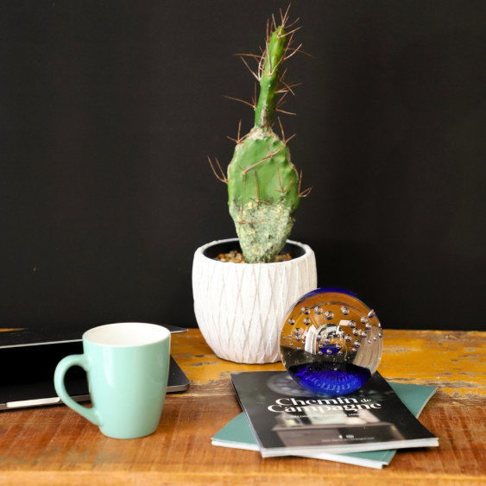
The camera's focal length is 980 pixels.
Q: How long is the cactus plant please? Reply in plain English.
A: My estimate is 0.269 meters.
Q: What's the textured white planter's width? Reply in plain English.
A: Approximately 0.147 meters.
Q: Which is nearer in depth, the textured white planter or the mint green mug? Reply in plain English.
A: The mint green mug is closer to the camera.
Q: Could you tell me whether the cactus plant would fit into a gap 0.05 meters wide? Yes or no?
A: No.
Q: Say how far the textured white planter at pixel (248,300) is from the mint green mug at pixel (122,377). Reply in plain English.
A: Approximately 0.210 meters.
